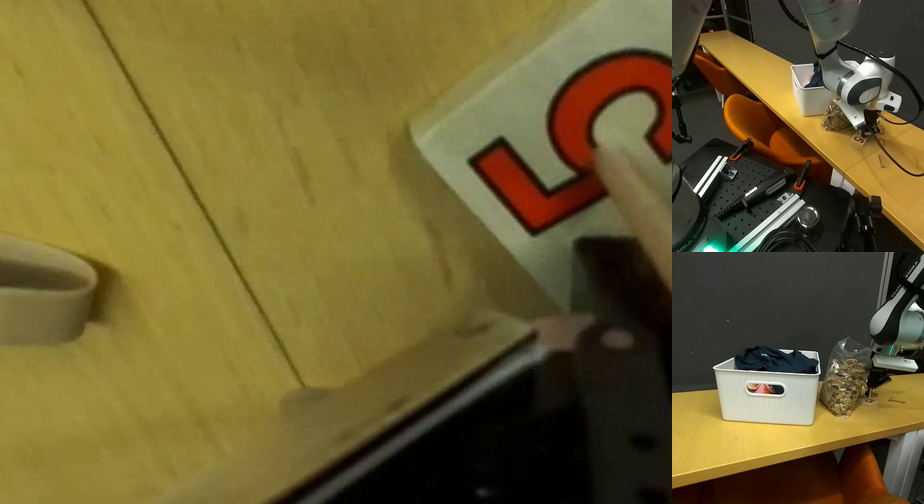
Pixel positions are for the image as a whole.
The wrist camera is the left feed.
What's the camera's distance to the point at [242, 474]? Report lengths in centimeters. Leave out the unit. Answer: 10.2
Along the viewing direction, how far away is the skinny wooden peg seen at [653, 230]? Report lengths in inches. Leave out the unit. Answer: 5.6
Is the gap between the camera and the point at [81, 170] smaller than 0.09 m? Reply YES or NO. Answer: NO
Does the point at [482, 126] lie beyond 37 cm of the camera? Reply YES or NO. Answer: NO
